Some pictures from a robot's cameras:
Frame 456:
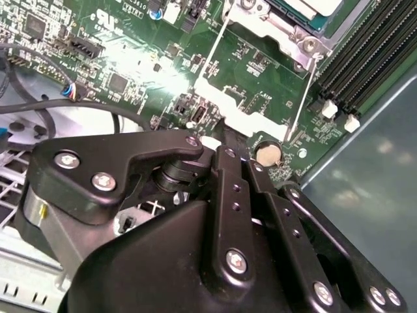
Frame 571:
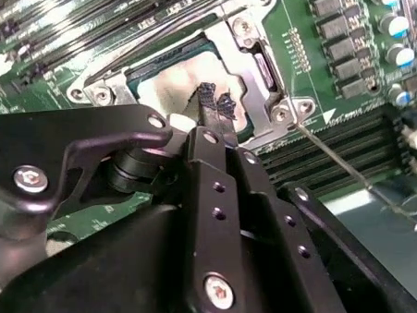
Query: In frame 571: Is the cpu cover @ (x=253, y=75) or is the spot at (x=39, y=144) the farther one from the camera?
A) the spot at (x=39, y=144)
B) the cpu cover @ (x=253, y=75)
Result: B
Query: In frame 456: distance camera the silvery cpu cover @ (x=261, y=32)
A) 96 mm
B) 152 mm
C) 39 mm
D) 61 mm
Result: B
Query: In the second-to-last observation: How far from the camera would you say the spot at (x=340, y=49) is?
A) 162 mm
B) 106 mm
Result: A
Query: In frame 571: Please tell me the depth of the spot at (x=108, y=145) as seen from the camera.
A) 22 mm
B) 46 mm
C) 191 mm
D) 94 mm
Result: D
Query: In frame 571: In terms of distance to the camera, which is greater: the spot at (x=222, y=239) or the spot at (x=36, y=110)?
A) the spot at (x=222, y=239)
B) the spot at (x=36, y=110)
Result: B
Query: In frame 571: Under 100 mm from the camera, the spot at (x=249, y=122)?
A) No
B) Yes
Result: A
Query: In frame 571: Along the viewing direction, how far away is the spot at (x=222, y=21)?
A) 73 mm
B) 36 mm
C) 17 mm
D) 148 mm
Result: D
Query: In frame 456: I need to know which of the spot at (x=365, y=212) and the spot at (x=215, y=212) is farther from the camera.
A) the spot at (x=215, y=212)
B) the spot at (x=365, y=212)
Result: B
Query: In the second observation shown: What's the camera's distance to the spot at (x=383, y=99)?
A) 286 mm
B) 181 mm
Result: B
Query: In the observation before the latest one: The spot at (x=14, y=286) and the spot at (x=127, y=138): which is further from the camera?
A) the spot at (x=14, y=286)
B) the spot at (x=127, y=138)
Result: A
